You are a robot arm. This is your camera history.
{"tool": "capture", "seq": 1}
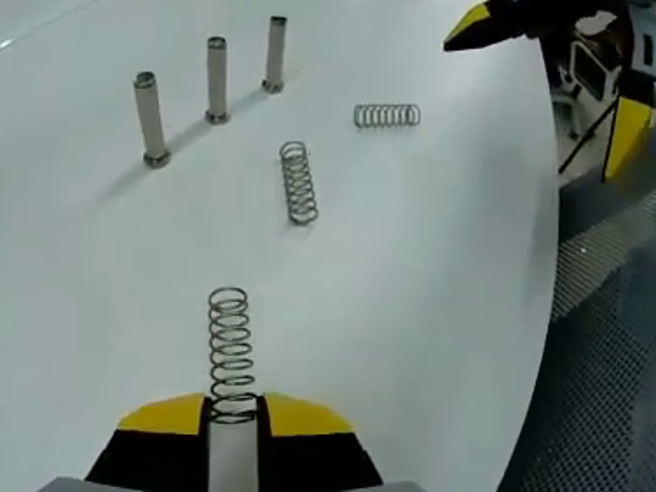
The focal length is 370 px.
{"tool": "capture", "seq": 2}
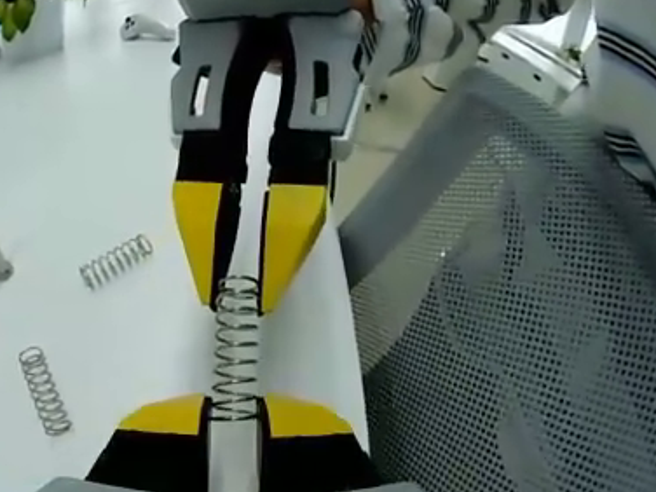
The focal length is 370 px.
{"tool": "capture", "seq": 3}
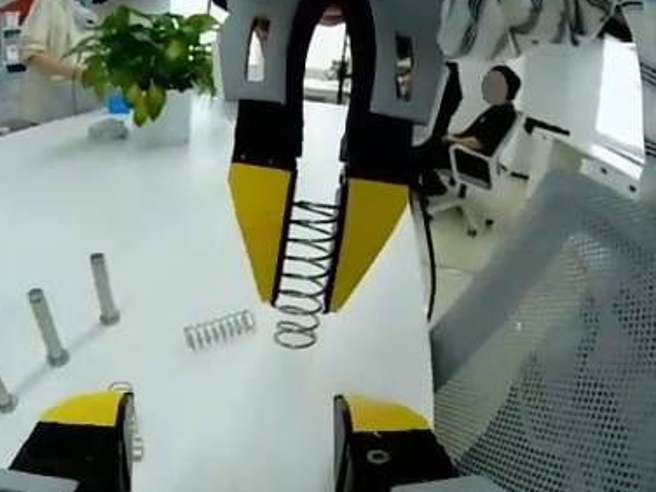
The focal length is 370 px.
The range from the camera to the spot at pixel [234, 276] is 330 mm.
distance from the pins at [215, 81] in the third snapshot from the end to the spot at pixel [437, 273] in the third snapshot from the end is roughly 171 mm
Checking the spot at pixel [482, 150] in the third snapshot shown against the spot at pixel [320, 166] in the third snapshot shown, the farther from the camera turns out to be the spot at pixel [482, 150] in the third snapshot shown.
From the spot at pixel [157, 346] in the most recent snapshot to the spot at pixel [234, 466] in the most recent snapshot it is 110 mm.
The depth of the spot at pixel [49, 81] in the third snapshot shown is 1040 mm.
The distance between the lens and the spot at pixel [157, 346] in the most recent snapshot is 234 mm.
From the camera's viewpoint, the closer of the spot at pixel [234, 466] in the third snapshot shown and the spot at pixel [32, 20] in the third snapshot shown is the spot at pixel [234, 466] in the third snapshot shown.
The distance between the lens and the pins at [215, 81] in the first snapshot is 201 mm.
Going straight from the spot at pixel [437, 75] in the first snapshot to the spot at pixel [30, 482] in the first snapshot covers 427 mm.
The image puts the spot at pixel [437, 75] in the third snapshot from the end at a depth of 331 mm.
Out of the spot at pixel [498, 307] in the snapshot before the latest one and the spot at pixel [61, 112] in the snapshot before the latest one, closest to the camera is the spot at pixel [498, 307] in the snapshot before the latest one.
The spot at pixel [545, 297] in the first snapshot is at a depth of 206 mm.
